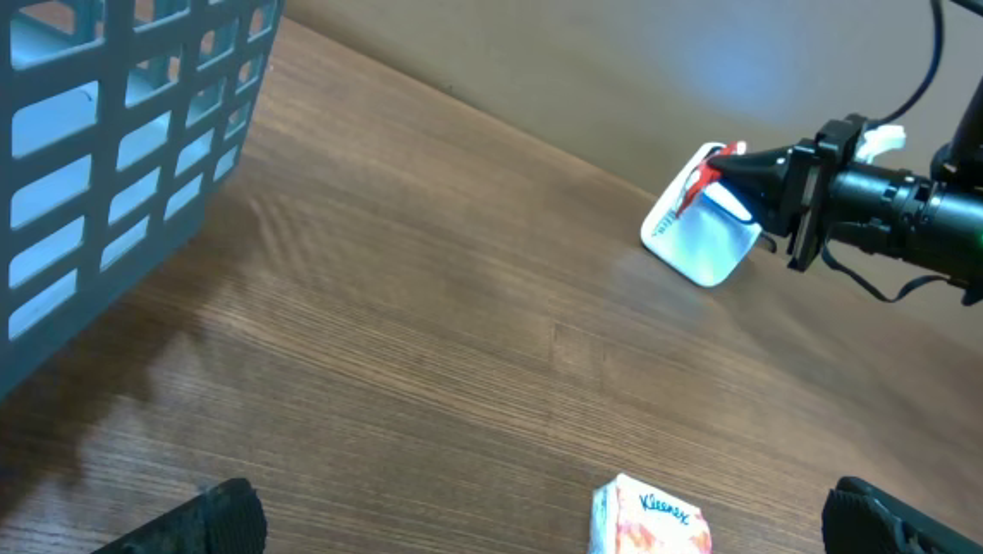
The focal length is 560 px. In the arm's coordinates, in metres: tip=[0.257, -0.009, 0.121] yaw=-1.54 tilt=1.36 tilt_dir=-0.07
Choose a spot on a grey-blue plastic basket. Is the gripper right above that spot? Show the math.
Grey-blue plastic basket: at (129, 74)
Spot straight below the gripper: below the picture
Offset right in the picture ≈ -0.120 m
Offset up in the picture ≈ 0.105 m
Picture right, in the arm's axes = (cos(yaw), sin(yaw)) = (cos(-1.54), sin(-1.54)) = (0.031, -1.000)
Picture up, in the arm's axes = (-sin(yaw), cos(yaw)) = (1.000, 0.031)
Move = offset right × picture right + offset up × picture up = -0.120 × (0.031, -1.000) + 0.105 × (1.000, 0.031) = (0.101, 0.123) m
Goal = tip + move = (0.257, -0.009) + (0.101, 0.123) = (0.358, 0.114) m
Distance to move = √(0.101² + 0.123²) = 0.159 m
Lined up (within 0.02 m)? 0.159 ≥ 0.02, so no
